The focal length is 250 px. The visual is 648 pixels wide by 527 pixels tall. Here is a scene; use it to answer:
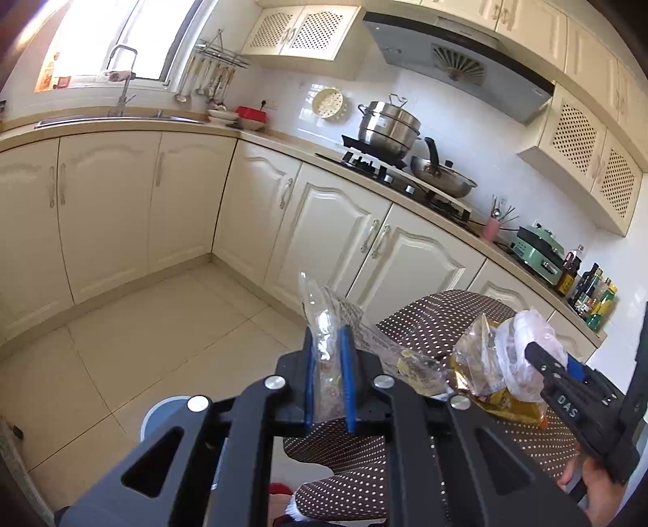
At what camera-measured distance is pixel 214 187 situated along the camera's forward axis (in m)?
1.104

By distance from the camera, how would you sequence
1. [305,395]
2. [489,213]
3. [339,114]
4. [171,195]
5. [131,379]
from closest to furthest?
[305,395], [131,379], [171,195], [489,213], [339,114]

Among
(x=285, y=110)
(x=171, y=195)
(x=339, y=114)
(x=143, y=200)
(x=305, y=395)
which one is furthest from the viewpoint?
(x=285, y=110)

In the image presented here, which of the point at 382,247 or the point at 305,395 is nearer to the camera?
the point at 305,395

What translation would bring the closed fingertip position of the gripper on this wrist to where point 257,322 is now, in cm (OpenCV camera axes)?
(-32.9, 21.4, 102.4)

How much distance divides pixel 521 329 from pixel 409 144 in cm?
109.5

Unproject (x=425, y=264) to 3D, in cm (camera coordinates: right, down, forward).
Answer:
(36.5, -2.4, 87.2)

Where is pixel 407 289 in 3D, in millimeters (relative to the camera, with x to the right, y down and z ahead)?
(316, 70, 930)

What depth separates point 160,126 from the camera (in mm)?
653

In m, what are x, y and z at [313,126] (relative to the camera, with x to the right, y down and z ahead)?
(-0.083, -0.939, 1.425)

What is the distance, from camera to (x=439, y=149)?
1163 millimetres

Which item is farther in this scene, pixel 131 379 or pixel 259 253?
pixel 259 253

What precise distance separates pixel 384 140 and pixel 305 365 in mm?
1146

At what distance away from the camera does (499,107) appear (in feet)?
2.917

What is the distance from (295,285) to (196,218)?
60.4 centimetres

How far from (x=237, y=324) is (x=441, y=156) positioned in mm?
1373

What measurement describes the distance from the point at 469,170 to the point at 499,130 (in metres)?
0.329

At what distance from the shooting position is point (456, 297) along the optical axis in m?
0.429

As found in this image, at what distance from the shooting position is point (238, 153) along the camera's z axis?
1069 millimetres

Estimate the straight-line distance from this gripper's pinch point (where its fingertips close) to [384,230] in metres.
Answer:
0.820

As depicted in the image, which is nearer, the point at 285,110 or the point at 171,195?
the point at 171,195

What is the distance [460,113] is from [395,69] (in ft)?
1.574

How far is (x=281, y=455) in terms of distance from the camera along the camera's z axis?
653mm

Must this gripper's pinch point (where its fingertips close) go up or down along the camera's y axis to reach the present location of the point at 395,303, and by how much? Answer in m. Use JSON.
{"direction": "down", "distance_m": 0.096}

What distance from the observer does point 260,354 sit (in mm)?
1001

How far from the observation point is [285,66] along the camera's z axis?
1265mm

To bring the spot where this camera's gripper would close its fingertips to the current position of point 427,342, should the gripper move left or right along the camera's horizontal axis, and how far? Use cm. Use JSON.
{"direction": "right", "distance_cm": 13.9}
